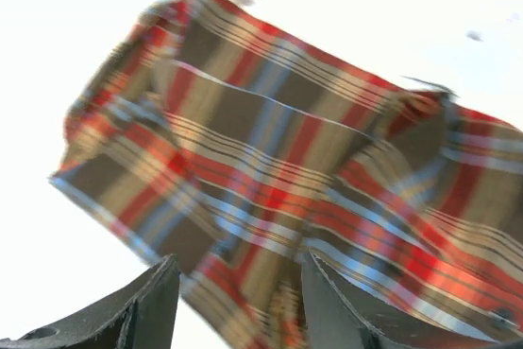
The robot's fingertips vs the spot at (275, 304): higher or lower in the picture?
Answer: higher
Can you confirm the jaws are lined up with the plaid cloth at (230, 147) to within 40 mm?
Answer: no
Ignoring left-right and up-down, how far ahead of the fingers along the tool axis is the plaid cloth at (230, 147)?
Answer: around 15.5 cm
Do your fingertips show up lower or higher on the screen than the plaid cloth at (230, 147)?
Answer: lower
